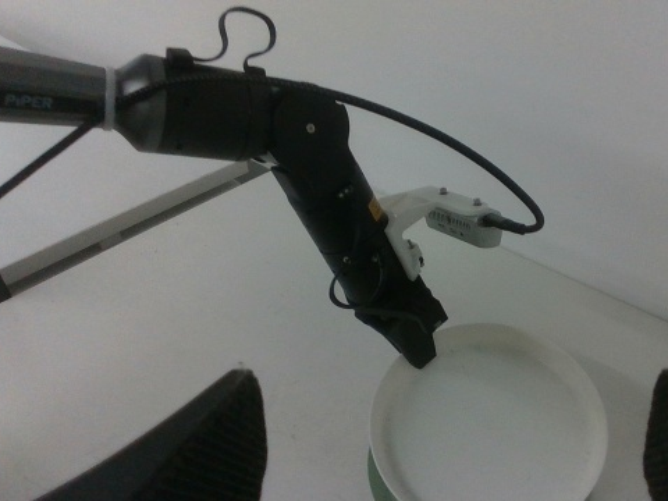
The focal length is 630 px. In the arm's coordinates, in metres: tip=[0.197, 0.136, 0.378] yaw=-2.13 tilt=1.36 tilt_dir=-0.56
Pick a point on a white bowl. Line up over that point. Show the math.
White bowl: pixel (487, 419)
Going straight down, the gripper lands: below the picture
Error right in the picture: about 0.050 m
Error up in the picture: about 0.285 m
Picture right, in the arm's axes = (cos(yaw), sin(yaw)) = (cos(-2.13), sin(-2.13)) = (-0.531, -0.848)
Picture up, in the arm's axes = (-sin(yaw), cos(yaw)) = (0.848, -0.531)
Move = error right * picture right + error up * picture up = 0.050 * (-0.531, -0.848) + 0.285 * (0.848, -0.531) = (0.215, -0.194) m
New position = tip + move = (0.197, 0.136) + (0.215, -0.194) = (0.412, -0.058) m
Length of the move = sqrt(0.215^2 + (-0.194)^2) = 0.290 m
Lined up to begin with (within 0.02 m)? 0.290 >= 0.02, so no
